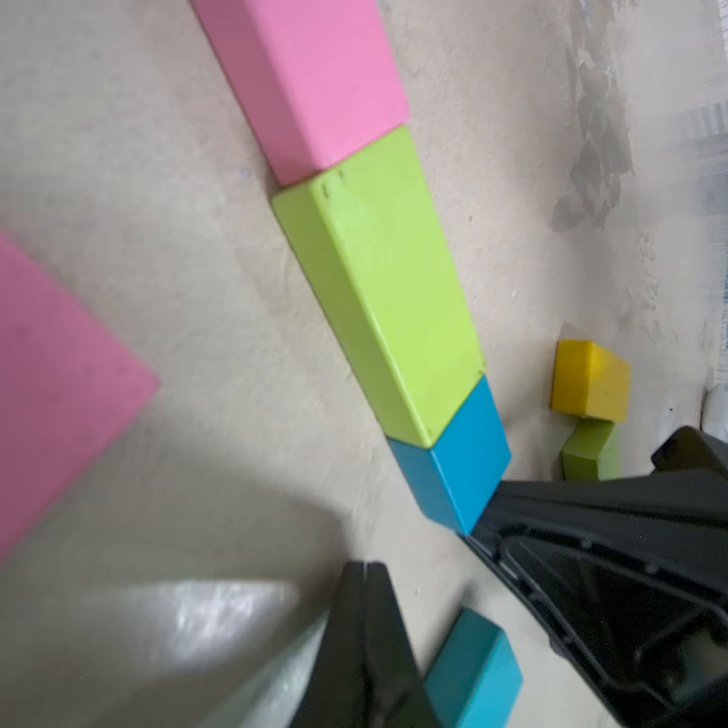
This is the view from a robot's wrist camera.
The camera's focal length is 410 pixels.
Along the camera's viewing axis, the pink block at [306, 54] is 6.5 centimetres out.
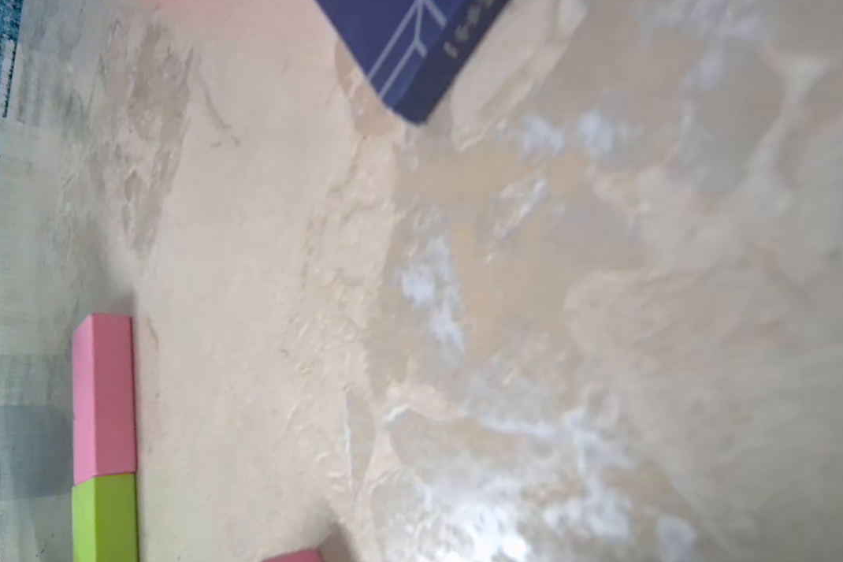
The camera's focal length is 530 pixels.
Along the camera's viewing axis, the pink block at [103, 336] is 21.2 centimetres out.
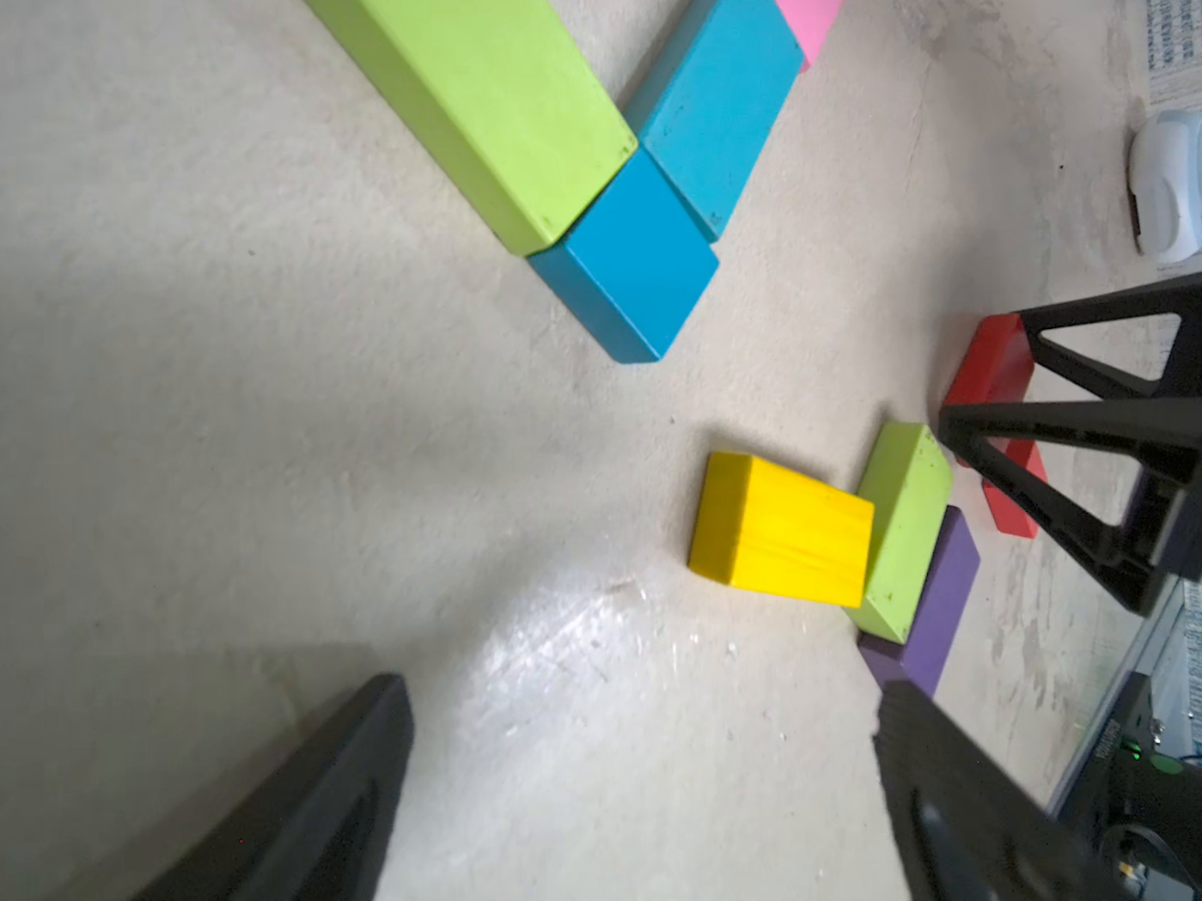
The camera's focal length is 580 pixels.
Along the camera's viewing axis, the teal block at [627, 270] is 11.1 centimetres out.
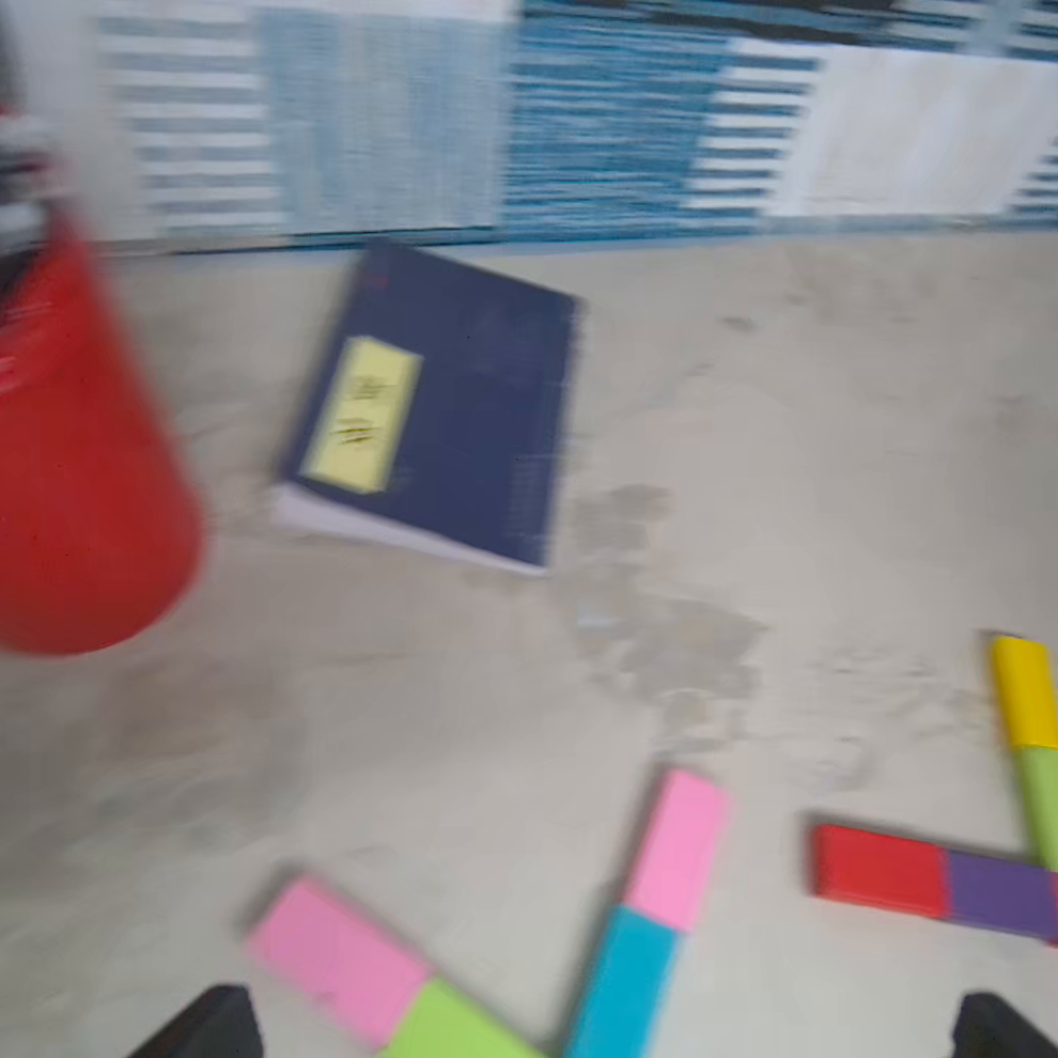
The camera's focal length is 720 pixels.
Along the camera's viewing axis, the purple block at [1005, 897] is 33.4 centimetres out.
